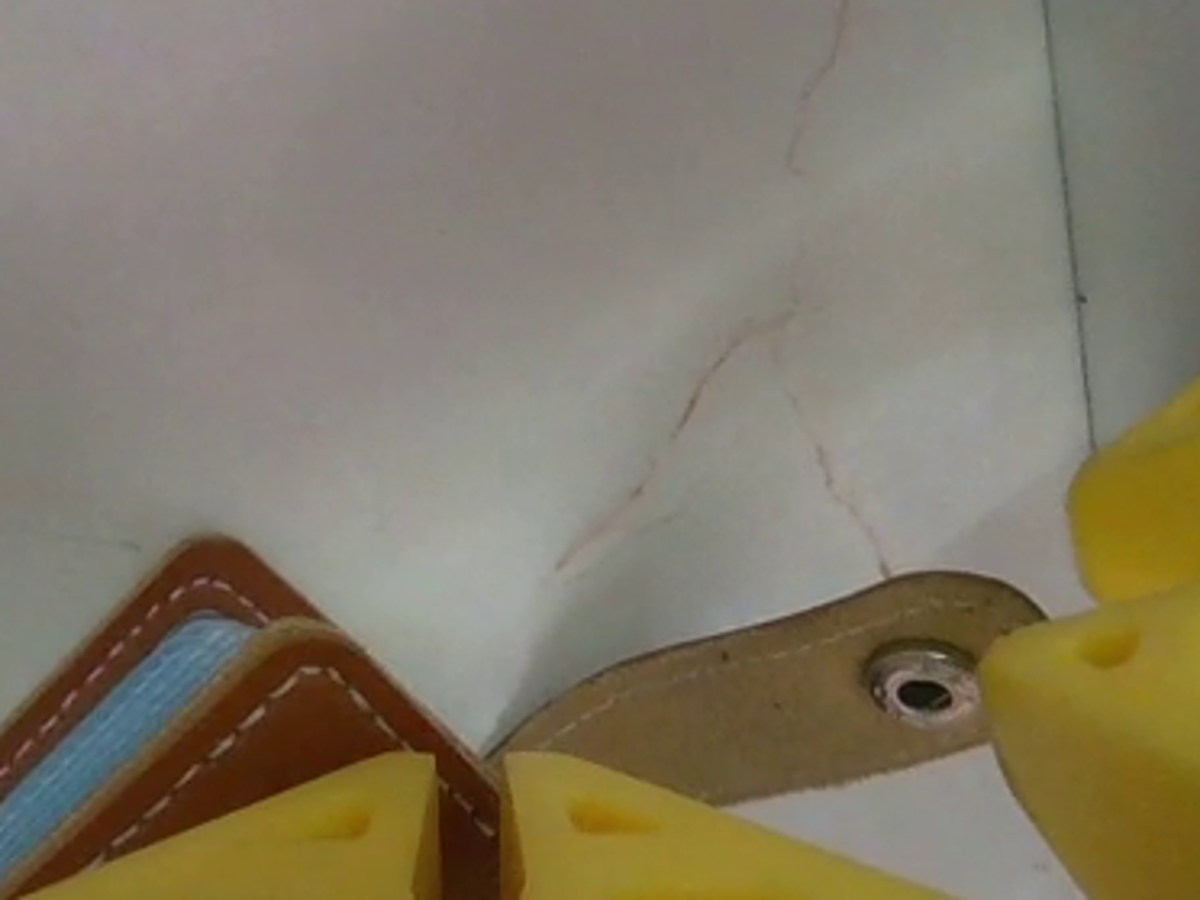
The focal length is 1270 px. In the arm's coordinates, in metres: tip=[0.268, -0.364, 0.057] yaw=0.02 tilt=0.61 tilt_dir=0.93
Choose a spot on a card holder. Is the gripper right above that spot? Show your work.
Card holder: pixel (240, 685)
Going straight down, the gripper lands at: (456, 803)
Gap right in the image ≈ -0.016 m
Gap up in the image ≈ 0.010 m
Image right, in the arm's axes = (cos(yaw), sin(yaw)) = (cos(0.02), sin(0.02)) = (1.000, 0.020)
Image up, in the arm's axes = (-sin(yaw), cos(yaw)) = (-0.020, 1.000)
Move = gap right × image right + gap up × image up = -0.016 × (1.000, 0.020) + 0.010 × (-0.020, 1.000) = (-0.016, 0.010) m
New position = tip + move = (0.268, -0.364) + (-0.016, 0.010) = (0.252, -0.354) m
Length of the move = √((-0.016)² + 0.010²) = 0.019 m
Lined up (within 0.02 m)? 0.019 < 0.02, so yes
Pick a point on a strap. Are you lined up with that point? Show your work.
Strap: pixel (772, 714)
Going straight down, the gripper lands at: (456, 803)
Gap right in the image ≈ 0.038 m
Gap up in the image ≈ -0.001 m
Image right, in the arm's axes = (cos(yaw), sin(yaw)) = (cos(0.02), sin(0.02)) = (1.000, 0.020)
Image up, in the arm's axes = (-sin(yaw), cos(yaw)) = (-0.020, 1.000)
Move = gap right × image right + gap up × image up = 0.038 × (1.000, 0.020) + (-0.001) × (-0.020, 1.000) = (0.038, 0.000) m
New position = tip + move = (0.268, -0.364) + (0.038, 0.000) = (0.306, -0.364) m
Length of the move = √(0.038² + 0.000²) = 0.038 m
Lined up (within 0.02 m)? 0.038 ≥ 0.02, so no
